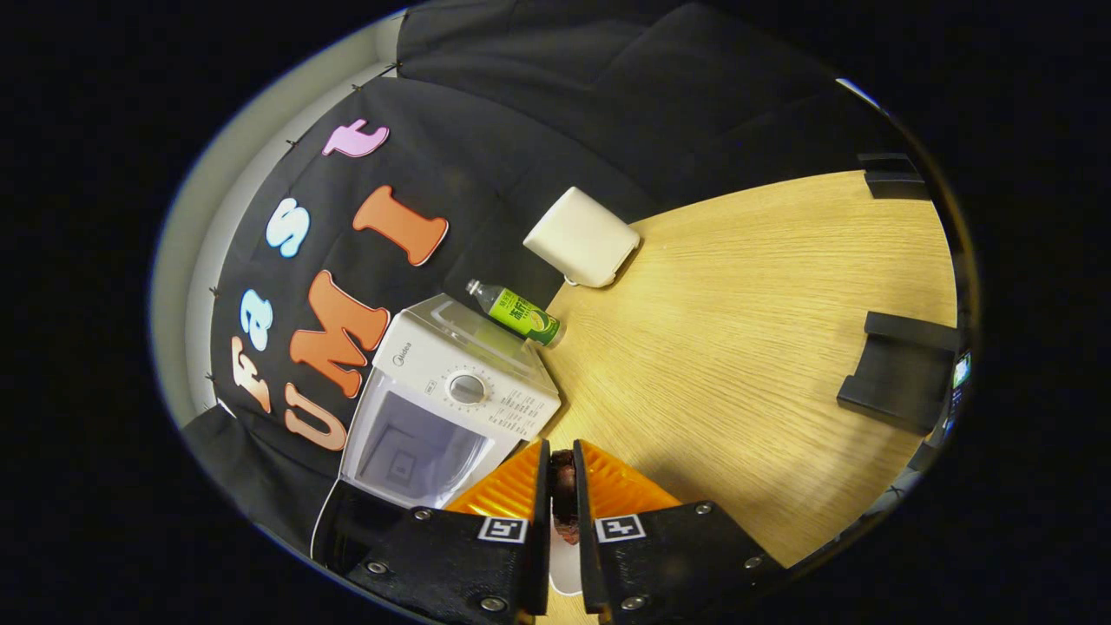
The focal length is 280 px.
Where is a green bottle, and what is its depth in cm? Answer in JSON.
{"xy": [516, 312], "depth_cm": 47.4}
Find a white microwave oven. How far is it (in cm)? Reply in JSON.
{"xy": [450, 399], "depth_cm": 28.6}
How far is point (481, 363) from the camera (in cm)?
28.9
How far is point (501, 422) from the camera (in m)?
0.30
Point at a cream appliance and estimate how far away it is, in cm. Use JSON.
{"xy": [581, 236], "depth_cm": 38.5}
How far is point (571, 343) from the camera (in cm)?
45.0
